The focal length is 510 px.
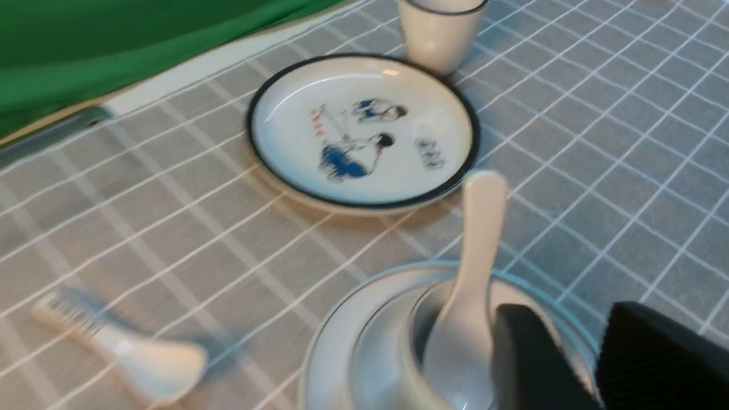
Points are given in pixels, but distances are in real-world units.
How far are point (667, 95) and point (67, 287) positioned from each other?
21.30 inches

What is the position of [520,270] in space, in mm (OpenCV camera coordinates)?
(110, 42, 367)

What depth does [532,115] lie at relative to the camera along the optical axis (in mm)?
474

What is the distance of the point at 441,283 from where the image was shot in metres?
0.252

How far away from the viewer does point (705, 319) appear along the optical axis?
35.2cm

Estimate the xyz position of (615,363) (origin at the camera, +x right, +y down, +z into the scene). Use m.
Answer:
(0.051, 0.031, 0.106)

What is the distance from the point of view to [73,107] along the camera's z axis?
43.9cm

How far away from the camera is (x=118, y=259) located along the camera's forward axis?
0.355m

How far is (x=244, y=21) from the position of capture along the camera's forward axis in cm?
51.8

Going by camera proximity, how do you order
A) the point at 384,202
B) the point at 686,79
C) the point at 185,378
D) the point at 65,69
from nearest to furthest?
the point at 185,378 < the point at 384,202 < the point at 65,69 < the point at 686,79

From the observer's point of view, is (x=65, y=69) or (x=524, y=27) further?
(x=524, y=27)

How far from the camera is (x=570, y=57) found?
53.7cm

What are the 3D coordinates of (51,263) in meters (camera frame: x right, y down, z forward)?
(-0.212, 0.036, 0.349)

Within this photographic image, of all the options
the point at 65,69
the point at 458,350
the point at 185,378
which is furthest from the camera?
the point at 65,69

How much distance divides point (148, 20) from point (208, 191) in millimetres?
173

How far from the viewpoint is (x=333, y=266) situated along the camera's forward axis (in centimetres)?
36.1

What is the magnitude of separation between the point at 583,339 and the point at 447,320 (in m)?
0.119

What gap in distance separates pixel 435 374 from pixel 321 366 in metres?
0.093

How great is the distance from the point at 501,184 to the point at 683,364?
12.7 centimetres

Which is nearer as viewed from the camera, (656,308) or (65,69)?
(656,308)

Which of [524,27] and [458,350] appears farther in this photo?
[524,27]

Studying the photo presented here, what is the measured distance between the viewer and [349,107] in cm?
45.9
